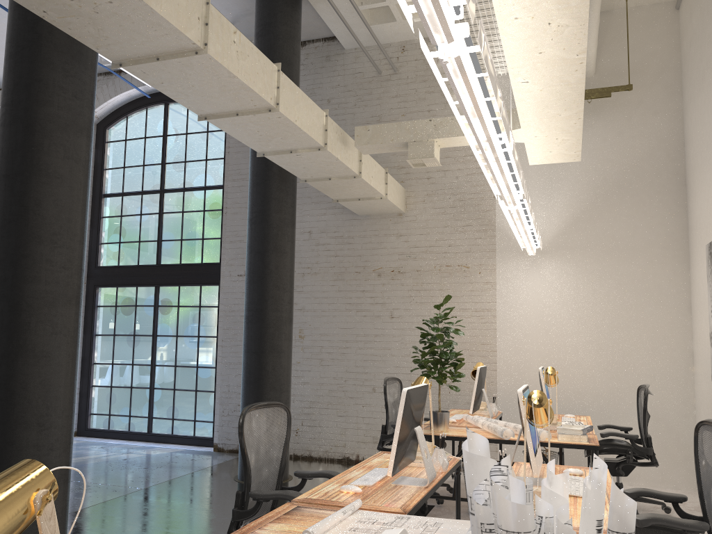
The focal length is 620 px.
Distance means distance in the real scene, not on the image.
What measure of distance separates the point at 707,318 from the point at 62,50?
5.62 metres

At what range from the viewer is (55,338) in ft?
11.7

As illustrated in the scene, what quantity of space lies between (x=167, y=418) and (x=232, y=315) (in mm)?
1864

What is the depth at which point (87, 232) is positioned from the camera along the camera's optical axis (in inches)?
368

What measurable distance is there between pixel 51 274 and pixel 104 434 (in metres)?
6.09

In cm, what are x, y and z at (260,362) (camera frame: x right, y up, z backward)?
(-98, -89, -635)

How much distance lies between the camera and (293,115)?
4.46 metres

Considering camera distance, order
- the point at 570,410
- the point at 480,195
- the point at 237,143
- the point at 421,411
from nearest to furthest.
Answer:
the point at 421,411, the point at 570,410, the point at 480,195, the point at 237,143

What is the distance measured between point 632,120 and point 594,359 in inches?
104

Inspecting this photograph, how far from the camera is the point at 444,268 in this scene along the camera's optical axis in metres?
7.27

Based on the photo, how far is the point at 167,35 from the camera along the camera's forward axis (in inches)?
127

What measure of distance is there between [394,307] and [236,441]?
2.69m

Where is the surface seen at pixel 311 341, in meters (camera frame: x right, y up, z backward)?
(-0.56, -0.81, -7.72)

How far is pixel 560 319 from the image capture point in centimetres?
678

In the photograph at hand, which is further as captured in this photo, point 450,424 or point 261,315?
point 261,315

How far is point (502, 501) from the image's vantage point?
4.60 ft

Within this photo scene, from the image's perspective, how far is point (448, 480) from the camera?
651 cm

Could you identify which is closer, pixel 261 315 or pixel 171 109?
pixel 261 315

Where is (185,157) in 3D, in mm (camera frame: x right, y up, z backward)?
(-2496, 1741, -9016)

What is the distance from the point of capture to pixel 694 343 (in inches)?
245

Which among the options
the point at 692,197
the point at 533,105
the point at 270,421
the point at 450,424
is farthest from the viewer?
the point at 692,197

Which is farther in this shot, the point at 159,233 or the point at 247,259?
the point at 159,233

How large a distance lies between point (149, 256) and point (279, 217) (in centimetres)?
337
